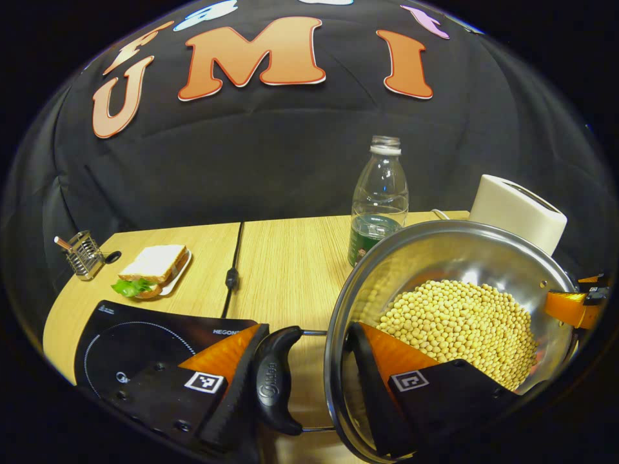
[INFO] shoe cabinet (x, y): Shoe cabinet not visible.
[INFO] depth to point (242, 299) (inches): 10.6
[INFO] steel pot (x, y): (460, 251)
